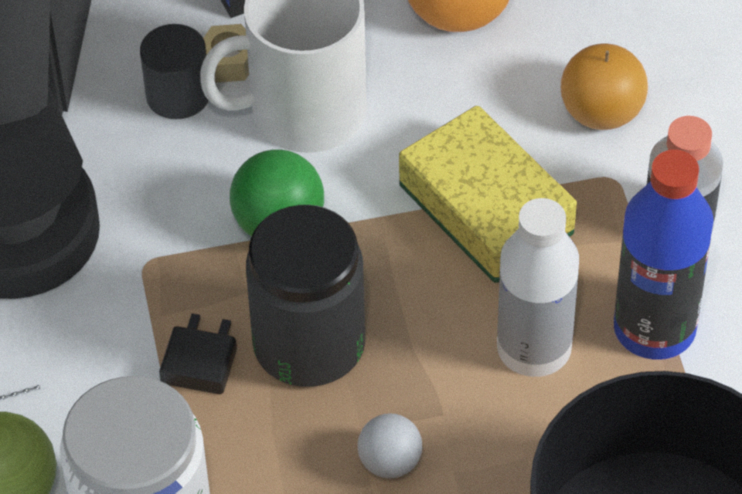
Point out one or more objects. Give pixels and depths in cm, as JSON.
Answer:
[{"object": "cylinder", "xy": [173, 70], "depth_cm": 189.9}, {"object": "charger", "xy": [199, 357], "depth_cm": 179.8}]

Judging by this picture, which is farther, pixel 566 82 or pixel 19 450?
pixel 566 82

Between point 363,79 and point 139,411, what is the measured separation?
36.7cm

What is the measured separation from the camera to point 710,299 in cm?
184.2

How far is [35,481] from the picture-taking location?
1.708 meters

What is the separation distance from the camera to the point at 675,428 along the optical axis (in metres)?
1.739

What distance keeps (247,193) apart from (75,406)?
0.247 m

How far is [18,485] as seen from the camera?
1.701m

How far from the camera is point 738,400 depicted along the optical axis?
168.6cm

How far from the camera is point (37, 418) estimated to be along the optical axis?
1793mm

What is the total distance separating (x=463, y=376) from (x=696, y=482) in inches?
6.92

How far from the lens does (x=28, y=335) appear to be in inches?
72.15

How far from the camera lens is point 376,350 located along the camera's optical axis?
1.821 m

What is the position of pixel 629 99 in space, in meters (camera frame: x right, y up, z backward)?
(0.185, 0.106, -1.892)

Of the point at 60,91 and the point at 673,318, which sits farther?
the point at 60,91

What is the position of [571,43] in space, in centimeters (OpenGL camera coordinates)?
(15.0, 15.2, -198.0)

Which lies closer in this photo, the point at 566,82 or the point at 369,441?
the point at 369,441

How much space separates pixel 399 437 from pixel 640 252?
7.82 inches
